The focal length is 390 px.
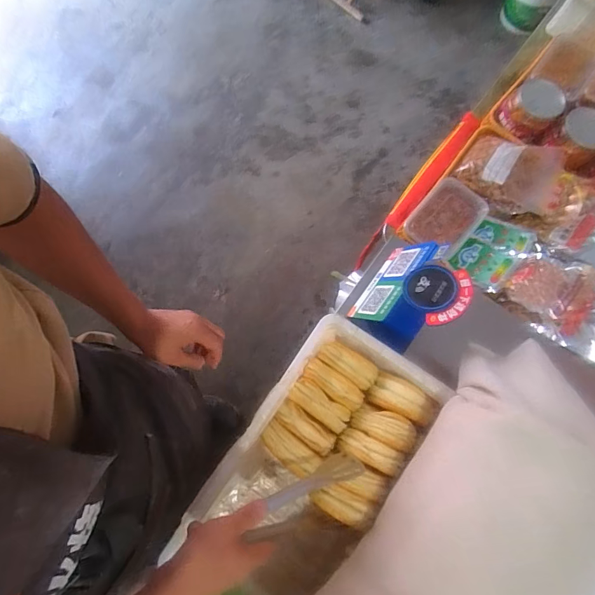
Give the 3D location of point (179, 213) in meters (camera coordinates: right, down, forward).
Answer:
(-0.510, -0.363, 1.635)

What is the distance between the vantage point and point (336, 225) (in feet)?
5.27

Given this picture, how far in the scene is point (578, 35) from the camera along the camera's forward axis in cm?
90.2

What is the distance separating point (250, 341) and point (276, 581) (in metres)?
0.95

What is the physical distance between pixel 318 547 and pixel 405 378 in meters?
0.29

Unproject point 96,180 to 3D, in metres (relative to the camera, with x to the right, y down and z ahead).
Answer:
(-0.866, -0.508, 1.617)

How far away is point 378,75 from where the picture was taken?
1.78 meters

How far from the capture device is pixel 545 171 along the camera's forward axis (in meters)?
0.81

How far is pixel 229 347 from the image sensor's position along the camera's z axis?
4.913 feet

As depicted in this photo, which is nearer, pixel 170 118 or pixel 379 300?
pixel 379 300

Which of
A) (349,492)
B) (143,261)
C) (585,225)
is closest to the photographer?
(349,492)

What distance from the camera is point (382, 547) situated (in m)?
0.48

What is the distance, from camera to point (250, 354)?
1.50 metres

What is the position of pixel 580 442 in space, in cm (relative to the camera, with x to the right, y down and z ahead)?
(29.8, 15.2, 42.7)

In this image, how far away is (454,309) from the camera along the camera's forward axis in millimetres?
559

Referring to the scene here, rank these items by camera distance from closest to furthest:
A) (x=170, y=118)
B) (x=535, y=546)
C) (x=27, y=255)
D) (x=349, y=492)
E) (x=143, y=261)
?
(x=535, y=546), (x=27, y=255), (x=349, y=492), (x=143, y=261), (x=170, y=118)

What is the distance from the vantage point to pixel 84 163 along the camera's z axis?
1619 millimetres

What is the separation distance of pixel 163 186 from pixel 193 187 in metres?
0.14

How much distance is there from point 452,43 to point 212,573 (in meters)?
2.19

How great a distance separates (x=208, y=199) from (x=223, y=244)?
213 millimetres

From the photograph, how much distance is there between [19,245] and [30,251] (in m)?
0.01

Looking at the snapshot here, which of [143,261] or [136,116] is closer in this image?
[143,261]

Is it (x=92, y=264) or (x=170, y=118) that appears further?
(x=170, y=118)
